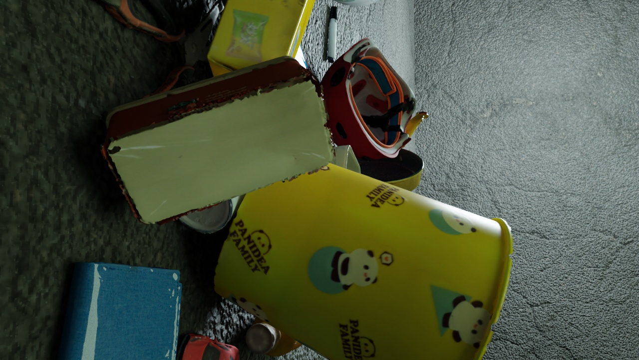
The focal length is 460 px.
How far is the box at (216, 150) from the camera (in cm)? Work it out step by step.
Edge pixels: (111, 169), (324, 105)
Actual span ≈ 17.9 cm
Apparent span = √((324 − 111)² + (169 − 105)²) = 222 px
Distance from the camera = focal length × actual span ÷ apparent span = 460 × 17.9 ÷ 222 = 37.1 cm
